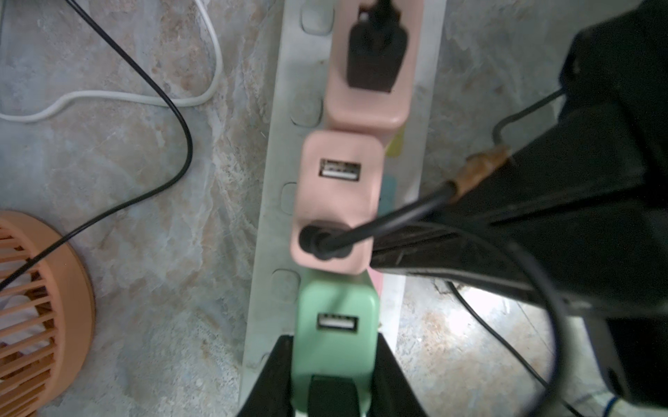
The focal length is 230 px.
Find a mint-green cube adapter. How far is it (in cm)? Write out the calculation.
Location: (335, 342)
Edges: (293, 338), (376, 345)
Apparent size = √((376 - 293)² + (345 - 338)²) = 83 px
Real size ≈ 2.4 cm
Depth = focal length × real size / apparent size = 230 × 2.4 / 83 = 6.7 cm
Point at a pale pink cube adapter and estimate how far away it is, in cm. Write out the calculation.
Location: (337, 196)
Edges: (295, 196), (377, 207)
Apparent size = √((377 - 295)² + (207 - 196)²) = 83 px
Real size ≈ 2.5 cm
Depth = focal length × real size / apparent size = 230 × 2.5 / 83 = 6.9 cm
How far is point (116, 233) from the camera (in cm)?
15.8
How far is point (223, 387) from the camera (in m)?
0.16
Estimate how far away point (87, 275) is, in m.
0.16
